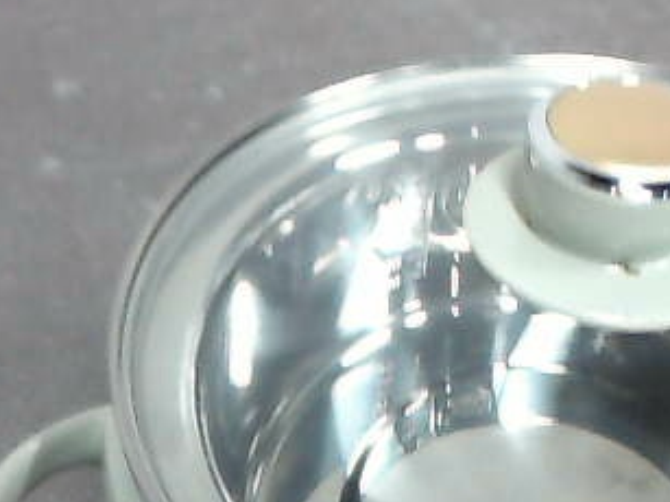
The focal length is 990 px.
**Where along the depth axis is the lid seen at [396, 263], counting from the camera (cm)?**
33 cm

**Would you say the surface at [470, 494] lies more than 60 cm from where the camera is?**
no

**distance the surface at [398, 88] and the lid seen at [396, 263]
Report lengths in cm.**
6 cm

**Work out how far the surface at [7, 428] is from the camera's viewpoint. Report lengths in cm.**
40 cm

